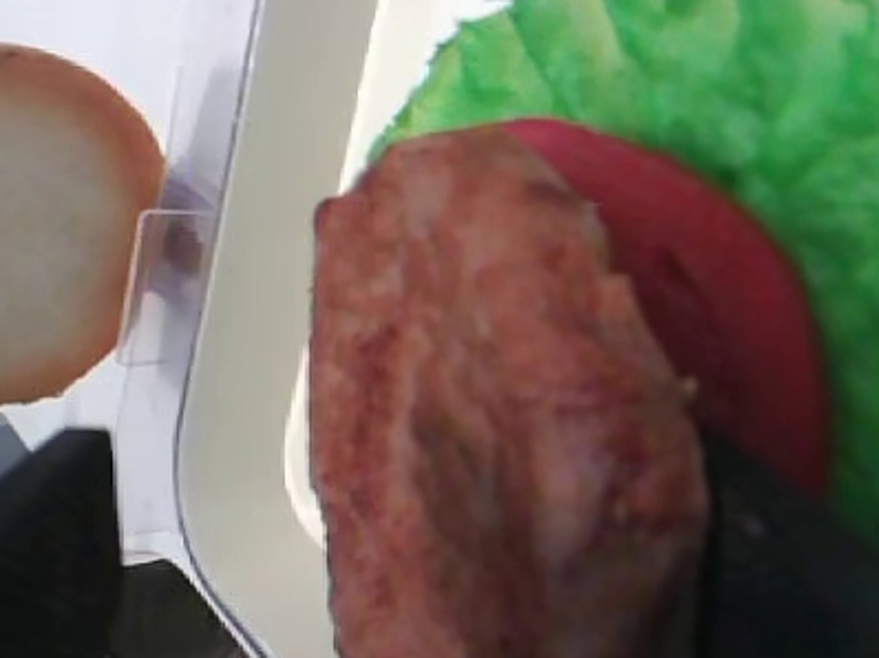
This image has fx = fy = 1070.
How much lateral travel brings the tool tip in line with the tomato slice at (736, 332)? Measure in cm. Reply in plain English. -> Seen from the wrist camera, the tomato slice at (736, 332) is offset from the fingertips by 4.0 cm right.
fingertips to the patty at (506, 486) under 4 cm? Write 1 for yes and 0 for no. -> 1
What is the forward (approach-axis) distance from the jaw tips to the tomato slice at (736, 332)? Measure in cm. Reply in plain English. -> The along-axis distance from the fingertips to the tomato slice at (736, 332) works out to 0.6 cm.
